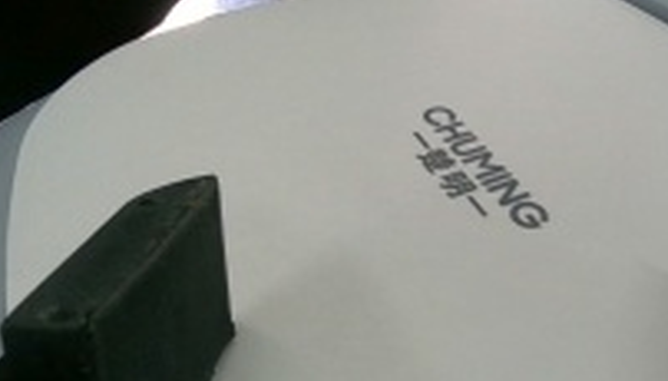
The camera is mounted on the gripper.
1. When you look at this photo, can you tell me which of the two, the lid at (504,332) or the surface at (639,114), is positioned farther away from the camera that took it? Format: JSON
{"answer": "surface at (639,114)"}
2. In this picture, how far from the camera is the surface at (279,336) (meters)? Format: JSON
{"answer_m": 0.097}
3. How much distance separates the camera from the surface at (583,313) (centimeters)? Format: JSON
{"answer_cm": 9.3}
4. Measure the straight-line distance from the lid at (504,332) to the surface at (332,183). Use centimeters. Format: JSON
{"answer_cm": 4.6}
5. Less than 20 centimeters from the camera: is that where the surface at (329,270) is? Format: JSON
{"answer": true}
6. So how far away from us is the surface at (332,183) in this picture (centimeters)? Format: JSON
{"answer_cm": 12.7}
